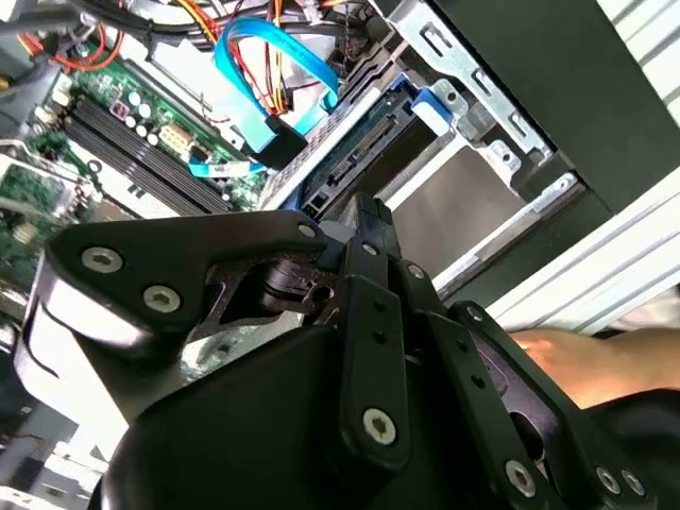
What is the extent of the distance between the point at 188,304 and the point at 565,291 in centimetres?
41.9

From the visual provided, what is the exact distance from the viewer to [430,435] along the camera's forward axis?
78mm

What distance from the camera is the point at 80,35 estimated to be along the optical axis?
26.0 cm

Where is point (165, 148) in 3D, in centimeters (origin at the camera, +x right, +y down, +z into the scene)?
(-12.9, -7.8, 31.1)

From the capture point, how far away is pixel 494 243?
184 mm

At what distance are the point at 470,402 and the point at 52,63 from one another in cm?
33.0

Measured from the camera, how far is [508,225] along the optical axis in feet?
0.59

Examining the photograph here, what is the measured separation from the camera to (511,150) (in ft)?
0.56

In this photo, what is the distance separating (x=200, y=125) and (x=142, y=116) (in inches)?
1.54

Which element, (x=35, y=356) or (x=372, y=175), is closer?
(x=35, y=356)

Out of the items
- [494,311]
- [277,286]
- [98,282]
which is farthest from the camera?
[494,311]

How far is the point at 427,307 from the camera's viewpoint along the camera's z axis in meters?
0.11

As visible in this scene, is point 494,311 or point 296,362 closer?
point 296,362

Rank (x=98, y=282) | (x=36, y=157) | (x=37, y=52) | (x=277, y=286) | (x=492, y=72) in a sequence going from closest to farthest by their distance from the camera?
(x=98, y=282) → (x=277, y=286) → (x=492, y=72) → (x=37, y=52) → (x=36, y=157)

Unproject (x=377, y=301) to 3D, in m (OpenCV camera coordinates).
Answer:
(0.009, 0.011, 0.095)

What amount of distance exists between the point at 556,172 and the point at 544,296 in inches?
11.19

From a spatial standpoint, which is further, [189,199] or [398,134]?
[189,199]

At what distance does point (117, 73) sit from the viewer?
0.29 metres

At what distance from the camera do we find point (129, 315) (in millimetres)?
65

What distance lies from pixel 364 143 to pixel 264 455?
14.0 centimetres

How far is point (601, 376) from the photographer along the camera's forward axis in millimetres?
402

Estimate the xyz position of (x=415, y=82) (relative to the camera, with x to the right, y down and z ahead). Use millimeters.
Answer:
(30, -67, 163)

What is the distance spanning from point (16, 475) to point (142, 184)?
223 millimetres
